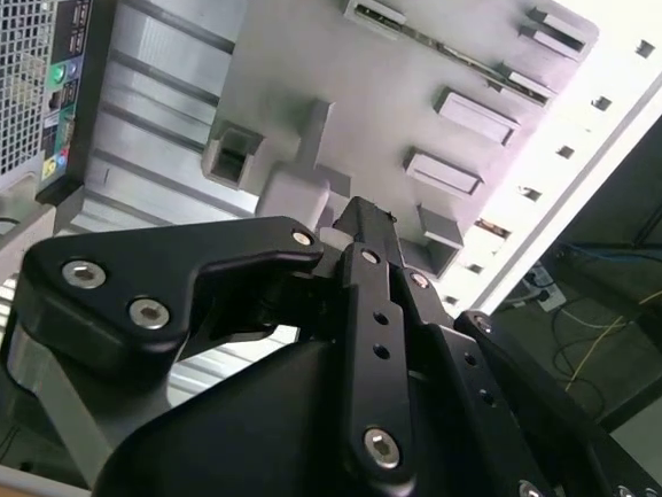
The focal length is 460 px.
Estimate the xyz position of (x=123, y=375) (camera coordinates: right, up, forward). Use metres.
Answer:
(-0.032, -0.020, 0.071)

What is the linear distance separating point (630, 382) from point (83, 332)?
6.506ft

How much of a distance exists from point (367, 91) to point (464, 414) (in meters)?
0.273

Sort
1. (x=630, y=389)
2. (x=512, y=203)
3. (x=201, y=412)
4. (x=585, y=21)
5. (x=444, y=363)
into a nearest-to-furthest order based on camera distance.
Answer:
1. (x=201, y=412)
2. (x=444, y=363)
3. (x=585, y=21)
4. (x=512, y=203)
5. (x=630, y=389)

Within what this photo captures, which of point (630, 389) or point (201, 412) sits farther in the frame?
point (630, 389)

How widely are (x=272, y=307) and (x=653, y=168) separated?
1.373m

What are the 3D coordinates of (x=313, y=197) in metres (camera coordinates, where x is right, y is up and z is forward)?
(-0.008, 0.023, 0.209)

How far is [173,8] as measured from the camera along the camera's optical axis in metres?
0.300

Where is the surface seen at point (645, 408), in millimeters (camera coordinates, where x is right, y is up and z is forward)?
(1168, -593, 1660)

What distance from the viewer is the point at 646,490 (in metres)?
0.085

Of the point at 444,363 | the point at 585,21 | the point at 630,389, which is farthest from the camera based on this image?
the point at 630,389

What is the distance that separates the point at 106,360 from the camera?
0.229 feet

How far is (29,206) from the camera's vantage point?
0.312 m

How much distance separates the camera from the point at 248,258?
100 millimetres

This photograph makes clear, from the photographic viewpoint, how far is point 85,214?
38.7cm

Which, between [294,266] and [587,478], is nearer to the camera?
[587,478]

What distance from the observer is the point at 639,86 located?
313 millimetres

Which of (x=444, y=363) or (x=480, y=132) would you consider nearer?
(x=444, y=363)

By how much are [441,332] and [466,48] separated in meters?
0.256

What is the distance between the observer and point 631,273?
133.2cm

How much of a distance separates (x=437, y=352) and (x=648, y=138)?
52.21 inches

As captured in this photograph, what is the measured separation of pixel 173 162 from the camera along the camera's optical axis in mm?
358

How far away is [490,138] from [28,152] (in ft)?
1.003
